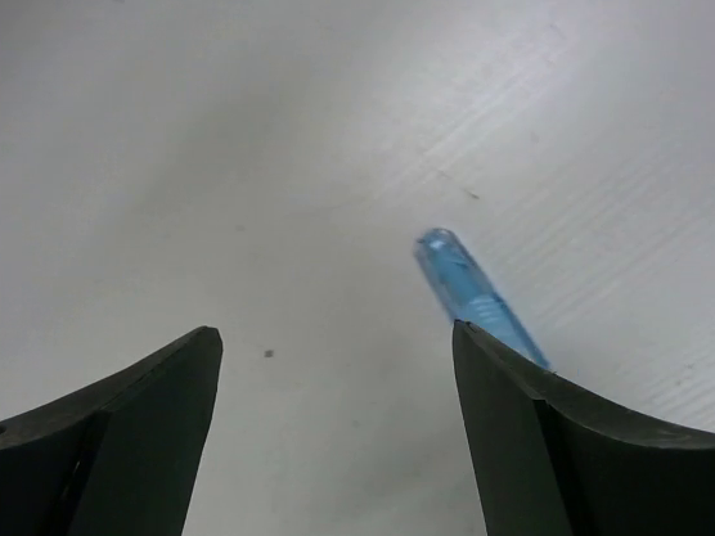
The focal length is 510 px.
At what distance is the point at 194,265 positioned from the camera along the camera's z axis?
0.28 meters

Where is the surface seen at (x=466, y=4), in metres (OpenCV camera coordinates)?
(0.050, -0.122, 0.234)

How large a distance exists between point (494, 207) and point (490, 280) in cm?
3.4

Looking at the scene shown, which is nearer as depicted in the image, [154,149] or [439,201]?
[439,201]

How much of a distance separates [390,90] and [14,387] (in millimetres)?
301

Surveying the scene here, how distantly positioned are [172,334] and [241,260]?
6.2cm

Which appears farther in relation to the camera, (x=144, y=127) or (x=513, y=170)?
(x=144, y=127)

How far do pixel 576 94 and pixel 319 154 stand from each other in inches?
4.82

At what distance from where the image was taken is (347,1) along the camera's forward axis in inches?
9.83

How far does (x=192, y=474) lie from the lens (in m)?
0.12

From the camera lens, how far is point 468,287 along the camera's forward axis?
0.23 metres

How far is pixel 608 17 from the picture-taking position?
0.22m

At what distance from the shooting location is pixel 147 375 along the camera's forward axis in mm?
102

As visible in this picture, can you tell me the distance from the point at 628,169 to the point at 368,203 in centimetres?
11.7

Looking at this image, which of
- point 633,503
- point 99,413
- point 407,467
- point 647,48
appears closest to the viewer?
point 633,503

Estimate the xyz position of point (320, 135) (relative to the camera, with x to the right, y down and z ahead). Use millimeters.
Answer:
(-19, -67, 258)

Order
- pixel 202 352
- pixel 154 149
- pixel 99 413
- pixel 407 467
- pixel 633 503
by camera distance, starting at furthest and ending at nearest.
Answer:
pixel 154 149 > pixel 407 467 > pixel 202 352 > pixel 99 413 > pixel 633 503

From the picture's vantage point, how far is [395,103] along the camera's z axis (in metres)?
0.25

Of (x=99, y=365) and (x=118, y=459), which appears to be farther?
(x=99, y=365)

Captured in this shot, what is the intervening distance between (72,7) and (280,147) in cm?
16.2

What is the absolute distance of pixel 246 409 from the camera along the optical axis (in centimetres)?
27.8

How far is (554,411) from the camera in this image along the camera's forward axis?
0.08 metres

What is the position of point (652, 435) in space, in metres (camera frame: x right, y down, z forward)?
(0.040, 0.022, 0.068)
